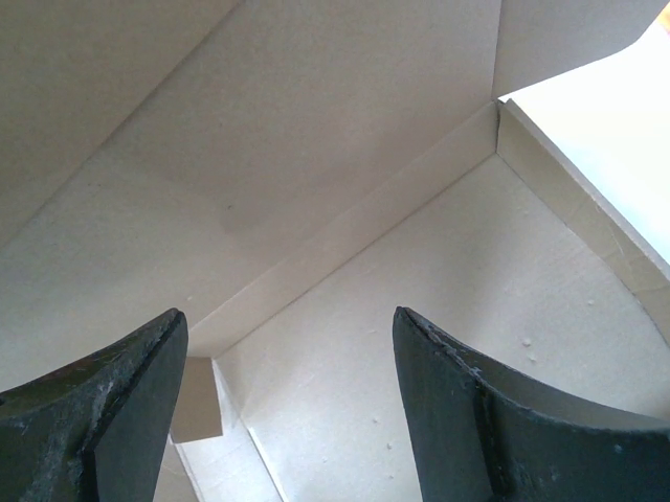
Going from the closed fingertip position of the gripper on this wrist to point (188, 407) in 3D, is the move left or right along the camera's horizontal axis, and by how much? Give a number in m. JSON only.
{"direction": "left", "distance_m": 0.088}

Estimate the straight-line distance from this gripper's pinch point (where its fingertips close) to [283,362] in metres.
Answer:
0.186

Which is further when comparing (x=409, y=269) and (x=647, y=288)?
(x=409, y=269)

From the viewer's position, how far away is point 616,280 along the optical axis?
0.256 m

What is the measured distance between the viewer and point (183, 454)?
1.138ft

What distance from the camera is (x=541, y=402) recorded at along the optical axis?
7.9 centimetres

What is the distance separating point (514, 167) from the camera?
0.277 metres

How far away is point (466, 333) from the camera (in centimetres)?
28.0

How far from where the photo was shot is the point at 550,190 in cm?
27.1

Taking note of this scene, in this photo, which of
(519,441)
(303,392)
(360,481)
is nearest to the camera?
(519,441)

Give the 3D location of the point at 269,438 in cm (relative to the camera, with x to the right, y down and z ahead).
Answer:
(-4.7, 13.5, 32.1)

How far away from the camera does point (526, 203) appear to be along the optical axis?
27.6cm

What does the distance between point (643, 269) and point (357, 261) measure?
160 millimetres

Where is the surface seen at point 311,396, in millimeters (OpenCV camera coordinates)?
(-17, 101, 313)

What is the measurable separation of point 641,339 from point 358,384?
161 millimetres

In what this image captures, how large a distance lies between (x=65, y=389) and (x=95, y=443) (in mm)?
11

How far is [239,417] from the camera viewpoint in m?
0.332

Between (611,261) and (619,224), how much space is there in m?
0.021

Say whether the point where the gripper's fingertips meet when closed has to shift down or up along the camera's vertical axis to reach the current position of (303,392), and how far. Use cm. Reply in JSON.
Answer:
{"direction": "down", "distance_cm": 7.8}

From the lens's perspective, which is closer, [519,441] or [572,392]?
[519,441]

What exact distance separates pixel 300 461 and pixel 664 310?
9.25 inches

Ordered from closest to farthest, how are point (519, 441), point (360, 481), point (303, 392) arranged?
point (519, 441) < point (360, 481) < point (303, 392)

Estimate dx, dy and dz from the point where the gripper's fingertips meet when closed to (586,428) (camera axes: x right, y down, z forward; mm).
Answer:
(45, 0, -93)

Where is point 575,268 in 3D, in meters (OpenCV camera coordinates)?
(0.134, 0.010, 0.263)

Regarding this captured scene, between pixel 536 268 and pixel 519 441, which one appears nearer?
pixel 519 441

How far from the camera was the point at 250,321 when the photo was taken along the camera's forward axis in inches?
12.50

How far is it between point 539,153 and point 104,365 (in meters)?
0.246
